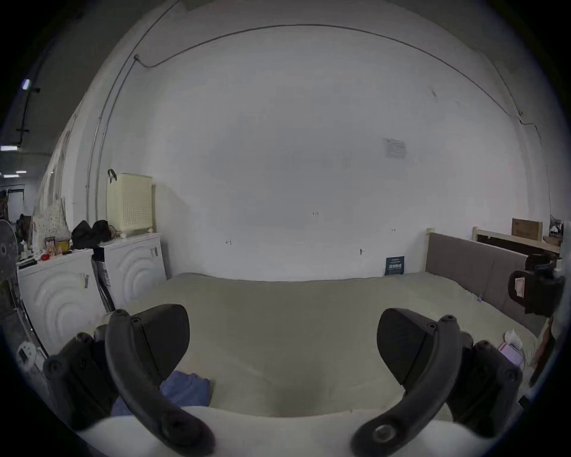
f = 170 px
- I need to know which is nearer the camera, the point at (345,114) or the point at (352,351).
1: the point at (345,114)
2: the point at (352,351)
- 2
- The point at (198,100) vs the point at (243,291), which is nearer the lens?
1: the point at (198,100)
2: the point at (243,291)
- 2
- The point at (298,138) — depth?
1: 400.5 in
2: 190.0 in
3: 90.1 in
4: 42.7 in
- 4
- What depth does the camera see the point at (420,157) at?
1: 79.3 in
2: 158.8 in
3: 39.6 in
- 3
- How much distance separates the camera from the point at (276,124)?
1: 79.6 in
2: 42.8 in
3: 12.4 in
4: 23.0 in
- 2
